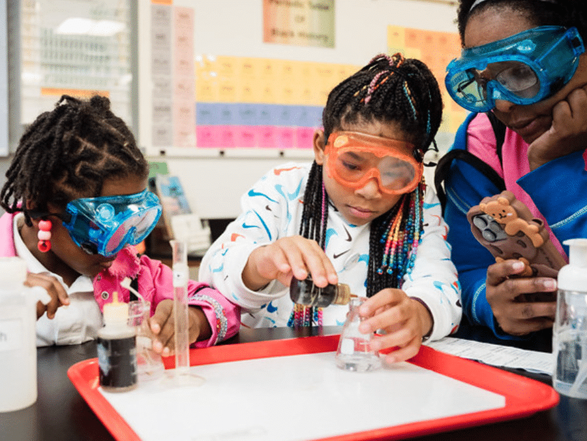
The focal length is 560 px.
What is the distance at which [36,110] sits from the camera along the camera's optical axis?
2.59 meters

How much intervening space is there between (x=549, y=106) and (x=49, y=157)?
1.01 metres

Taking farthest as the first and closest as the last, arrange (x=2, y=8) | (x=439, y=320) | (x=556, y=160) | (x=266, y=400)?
1. (x=2, y=8)
2. (x=556, y=160)
3. (x=439, y=320)
4. (x=266, y=400)

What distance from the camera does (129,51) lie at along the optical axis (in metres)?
2.72

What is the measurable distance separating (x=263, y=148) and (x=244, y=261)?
2002 mm

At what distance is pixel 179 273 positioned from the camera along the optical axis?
766 millimetres

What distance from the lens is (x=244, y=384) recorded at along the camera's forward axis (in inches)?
29.5

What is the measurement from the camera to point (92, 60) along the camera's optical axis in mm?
2674

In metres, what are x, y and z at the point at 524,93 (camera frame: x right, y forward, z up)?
(0.46, 1.13, 0.25)

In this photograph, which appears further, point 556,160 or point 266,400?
point 556,160

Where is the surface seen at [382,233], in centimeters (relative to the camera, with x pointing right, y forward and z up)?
(21, 134, -3)

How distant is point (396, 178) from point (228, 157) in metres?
1.83

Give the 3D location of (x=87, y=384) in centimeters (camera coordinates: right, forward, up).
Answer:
(-26, 71, -21)

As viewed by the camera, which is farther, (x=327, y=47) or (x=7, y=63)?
(x=327, y=47)

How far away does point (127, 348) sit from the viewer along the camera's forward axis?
2.26 feet

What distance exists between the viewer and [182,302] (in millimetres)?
773

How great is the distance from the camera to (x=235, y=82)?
9.49 feet

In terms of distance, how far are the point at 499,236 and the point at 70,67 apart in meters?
2.30

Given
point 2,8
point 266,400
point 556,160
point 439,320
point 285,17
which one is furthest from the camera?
point 285,17

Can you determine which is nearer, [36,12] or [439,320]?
[439,320]

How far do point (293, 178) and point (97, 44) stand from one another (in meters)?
1.77

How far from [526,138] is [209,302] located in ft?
2.62

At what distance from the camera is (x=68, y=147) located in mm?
1085
